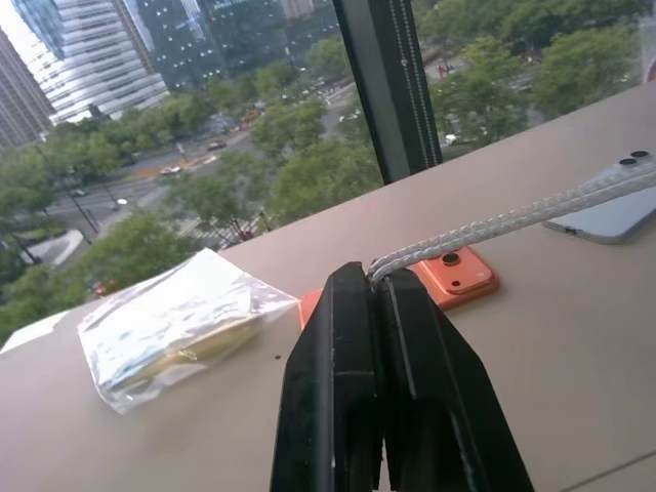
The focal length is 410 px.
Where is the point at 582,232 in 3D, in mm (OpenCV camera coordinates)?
(212, -13, 333)

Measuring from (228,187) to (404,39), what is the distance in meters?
0.62

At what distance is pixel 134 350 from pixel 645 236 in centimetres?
46.6

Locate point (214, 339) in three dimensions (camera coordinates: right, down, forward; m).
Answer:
(-0.105, 0.085, 0.373)

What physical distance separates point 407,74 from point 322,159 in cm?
33.0

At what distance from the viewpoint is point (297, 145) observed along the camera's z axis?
114.5 cm

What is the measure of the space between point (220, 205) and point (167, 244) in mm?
188

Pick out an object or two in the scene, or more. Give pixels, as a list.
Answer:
- clear plastic bag (174, 327)
- light-blue phone (615, 209)

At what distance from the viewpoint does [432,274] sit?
349mm

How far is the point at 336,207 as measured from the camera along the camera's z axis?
58.8 centimetres

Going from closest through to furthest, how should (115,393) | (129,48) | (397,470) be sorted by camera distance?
1. (397,470)
2. (115,393)
3. (129,48)

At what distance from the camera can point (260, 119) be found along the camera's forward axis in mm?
1087

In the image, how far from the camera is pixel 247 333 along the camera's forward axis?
0.38m

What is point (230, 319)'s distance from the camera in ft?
1.28

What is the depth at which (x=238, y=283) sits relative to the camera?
456 millimetres

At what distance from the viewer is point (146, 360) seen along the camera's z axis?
378 millimetres

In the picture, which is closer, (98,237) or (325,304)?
(325,304)

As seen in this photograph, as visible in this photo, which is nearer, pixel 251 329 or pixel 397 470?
pixel 397 470
